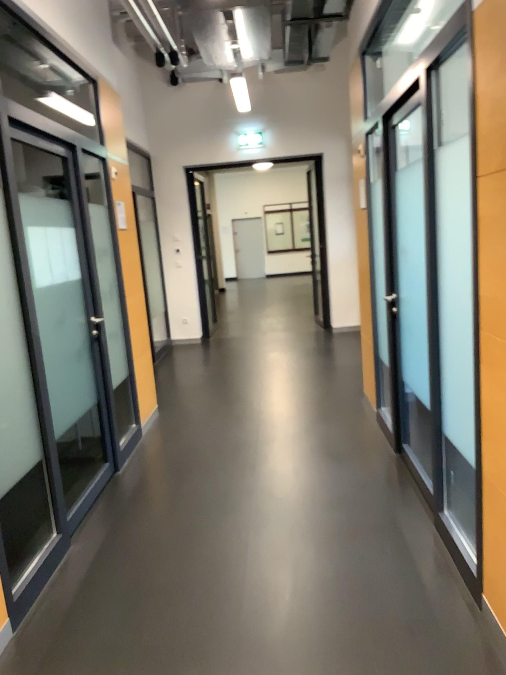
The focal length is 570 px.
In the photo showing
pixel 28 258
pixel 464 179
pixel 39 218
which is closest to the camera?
pixel 464 179

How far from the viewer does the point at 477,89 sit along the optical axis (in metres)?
1.69

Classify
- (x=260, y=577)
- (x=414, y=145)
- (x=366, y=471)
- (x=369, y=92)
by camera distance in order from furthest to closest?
1. (x=369, y=92)
2. (x=366, y=471)
3. (x=414, y=145)
4. (x=260, y=577)

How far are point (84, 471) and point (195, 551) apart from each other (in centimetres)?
101

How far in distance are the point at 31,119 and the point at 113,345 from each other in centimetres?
171

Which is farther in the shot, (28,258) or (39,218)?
(39,218)

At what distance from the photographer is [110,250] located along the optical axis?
13.3ft

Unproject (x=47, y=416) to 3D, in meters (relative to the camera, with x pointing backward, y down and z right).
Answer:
(-2.62, 0.37, -0.95)

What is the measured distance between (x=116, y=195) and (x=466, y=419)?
3.00 meters

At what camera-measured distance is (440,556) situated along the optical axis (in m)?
2.48

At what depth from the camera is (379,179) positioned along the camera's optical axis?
339cm

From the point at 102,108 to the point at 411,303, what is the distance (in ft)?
8.31

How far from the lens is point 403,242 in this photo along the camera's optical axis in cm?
330

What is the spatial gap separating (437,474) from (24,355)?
79.5 inches

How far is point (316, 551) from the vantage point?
2609 millimetres

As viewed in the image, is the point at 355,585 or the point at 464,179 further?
the point at 355,585

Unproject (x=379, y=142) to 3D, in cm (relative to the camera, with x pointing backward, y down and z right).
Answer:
(-333, -113, 74)

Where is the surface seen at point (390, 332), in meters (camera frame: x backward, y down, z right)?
(-3.62, -0.02, 0.87)

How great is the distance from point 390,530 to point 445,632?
71cm

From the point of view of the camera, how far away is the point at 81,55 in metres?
3.73

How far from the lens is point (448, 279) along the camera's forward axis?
222 centimetres

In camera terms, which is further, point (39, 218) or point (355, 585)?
point (39, 218)

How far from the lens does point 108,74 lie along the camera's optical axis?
4219 millimetres
